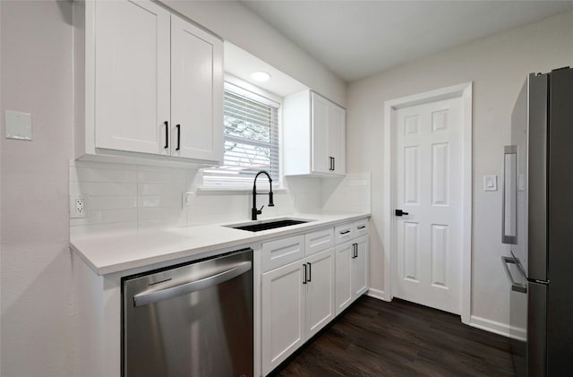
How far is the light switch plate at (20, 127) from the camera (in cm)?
114.5
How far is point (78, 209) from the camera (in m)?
1.29
